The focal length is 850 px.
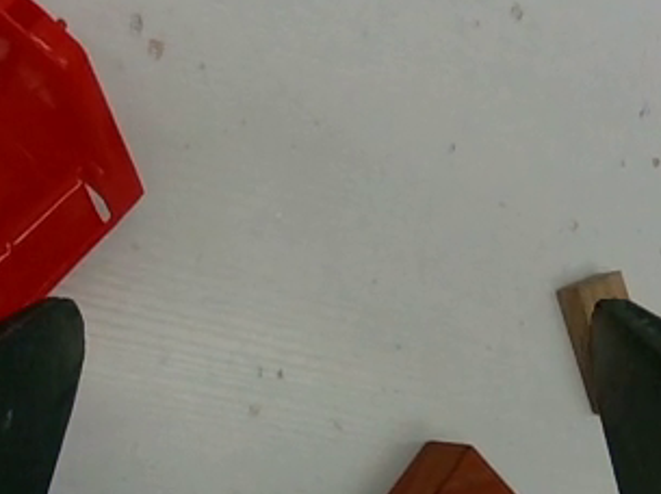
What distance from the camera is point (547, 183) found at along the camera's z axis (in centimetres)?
39.1

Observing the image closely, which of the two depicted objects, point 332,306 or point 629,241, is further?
point 629,241

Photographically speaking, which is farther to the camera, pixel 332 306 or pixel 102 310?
pixel 332 306

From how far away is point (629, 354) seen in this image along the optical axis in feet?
0.420

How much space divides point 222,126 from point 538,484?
0.201 m

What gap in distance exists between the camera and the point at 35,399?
0.437 feet

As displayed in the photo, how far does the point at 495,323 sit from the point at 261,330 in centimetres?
10.9

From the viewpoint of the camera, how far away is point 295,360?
0.320 meters

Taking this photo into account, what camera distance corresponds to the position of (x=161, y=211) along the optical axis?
30.5 centimetres

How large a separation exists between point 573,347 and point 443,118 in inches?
4.74

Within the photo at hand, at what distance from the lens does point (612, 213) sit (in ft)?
1.338

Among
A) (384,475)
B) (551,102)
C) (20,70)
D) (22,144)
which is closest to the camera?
(20,70)

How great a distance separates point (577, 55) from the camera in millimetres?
413

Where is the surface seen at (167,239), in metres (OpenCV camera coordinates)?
(-0.058, -0.003, 0.304)

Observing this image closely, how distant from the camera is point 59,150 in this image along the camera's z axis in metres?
0.257

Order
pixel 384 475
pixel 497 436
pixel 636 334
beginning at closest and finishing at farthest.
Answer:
pixel 636 334, pixel 384 475, pixel 497 436

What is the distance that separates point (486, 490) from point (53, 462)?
21.1cm

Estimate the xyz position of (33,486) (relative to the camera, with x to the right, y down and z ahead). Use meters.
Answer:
(-0.045, 0.036, 0.132)

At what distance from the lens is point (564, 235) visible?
0.391m

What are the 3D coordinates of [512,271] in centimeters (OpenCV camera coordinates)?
(8.1, 1.1, 37.4)

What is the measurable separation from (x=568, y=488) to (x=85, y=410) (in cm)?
21.2

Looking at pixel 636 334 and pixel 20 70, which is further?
pixel 20 70

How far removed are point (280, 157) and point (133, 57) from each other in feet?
0.216
